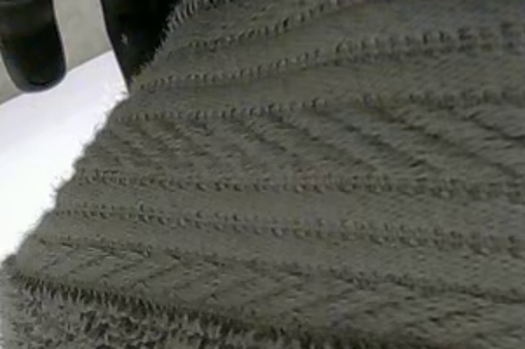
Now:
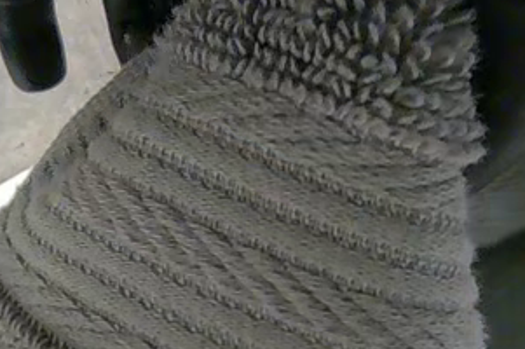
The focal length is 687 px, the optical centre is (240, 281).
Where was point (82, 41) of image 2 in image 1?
out of view
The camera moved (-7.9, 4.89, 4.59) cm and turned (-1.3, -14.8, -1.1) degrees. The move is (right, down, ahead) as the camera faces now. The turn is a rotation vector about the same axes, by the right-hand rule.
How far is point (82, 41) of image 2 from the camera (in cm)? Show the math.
Match in image 1: out of view, so can't triangulate
Depth by eye ≈ 67.7 cm
